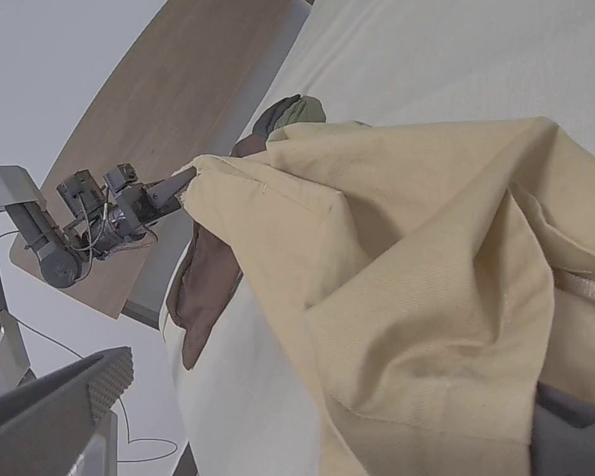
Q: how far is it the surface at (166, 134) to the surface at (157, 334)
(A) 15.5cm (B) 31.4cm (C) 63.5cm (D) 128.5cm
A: (C) 63.5cm
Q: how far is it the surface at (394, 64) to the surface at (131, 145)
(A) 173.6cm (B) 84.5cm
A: (B) 84.5cm
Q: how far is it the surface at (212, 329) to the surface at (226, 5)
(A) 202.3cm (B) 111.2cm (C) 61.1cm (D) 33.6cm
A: (B) 111.2cm
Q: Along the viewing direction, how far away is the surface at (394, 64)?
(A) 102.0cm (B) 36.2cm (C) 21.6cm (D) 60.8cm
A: (B) 36.2cm
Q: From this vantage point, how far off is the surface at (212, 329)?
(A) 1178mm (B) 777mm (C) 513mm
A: (C) 513mm
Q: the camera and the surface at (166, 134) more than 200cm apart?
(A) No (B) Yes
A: (A) No
